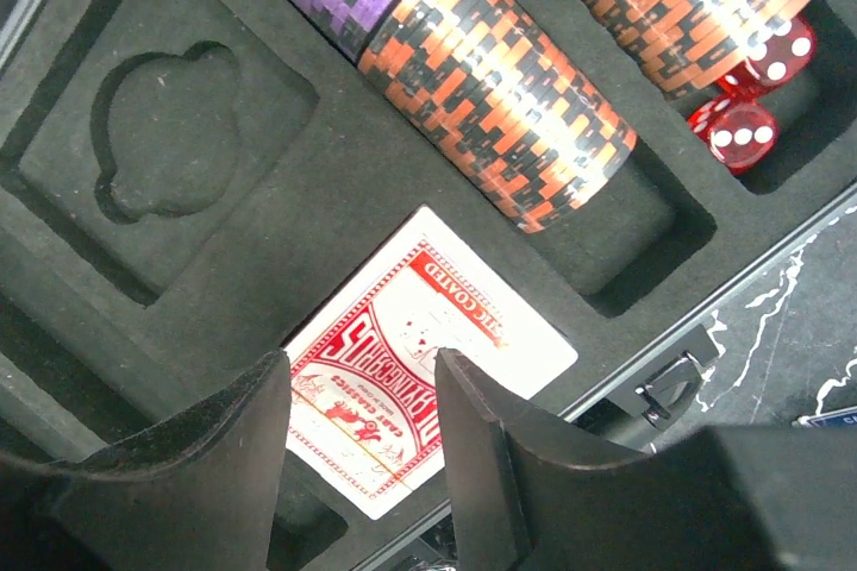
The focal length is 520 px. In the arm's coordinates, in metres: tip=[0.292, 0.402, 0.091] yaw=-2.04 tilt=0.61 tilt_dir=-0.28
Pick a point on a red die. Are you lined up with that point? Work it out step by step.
Red die: pixel (731, 124)
Going straight down, the gripper lands at: (367, 343)
Gap right in the image ≈ 0.100 m
Gap up in the image ≈ 0.065 m
Image right, in the arm's axes = (cos(yaw), sin(yaw)) = (cos(-2.04), sin(-2.04)) = (-0.452, -0.892)
Image up, in the arm's axes = (-sin(yaw), cos(yaw)) = (0.892, -0.452)
Move = gap right · image right + gap up · image up = 0.100 · (-0.452, -0.892) + 0.065 · (0.892, -0.452) = (0.013, -0.119) m
New position = tip + move = (0.292, 0.402) + (0.013, -0.119) = (0.305, 0.283) m
Distance to move = √(0.013² + (-0.119)²) = 0.120 m
Lined up (within 0.02 m)? 0.120 ≥ 0.02, so no
